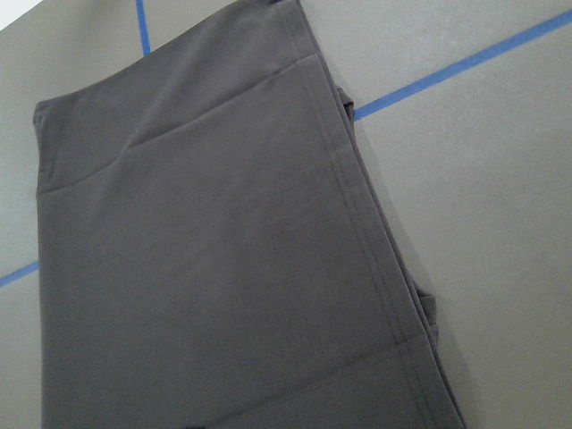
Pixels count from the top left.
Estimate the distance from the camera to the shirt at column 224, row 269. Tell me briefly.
The shirt at column 224, row 269 sits about 344 millimeters away.
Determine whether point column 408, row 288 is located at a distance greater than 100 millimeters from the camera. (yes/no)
yes
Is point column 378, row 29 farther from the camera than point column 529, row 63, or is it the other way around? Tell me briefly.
Point column 378, row 29 is more distant.
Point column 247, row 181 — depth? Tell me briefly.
361 millimeters, roughly.
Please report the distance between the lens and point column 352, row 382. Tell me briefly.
Roughly 280 millimeters.
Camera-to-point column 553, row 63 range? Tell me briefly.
I'd estimate 292 millimeters.
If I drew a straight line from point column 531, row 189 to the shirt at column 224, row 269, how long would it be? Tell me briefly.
Somewhere around 234 millimeters.
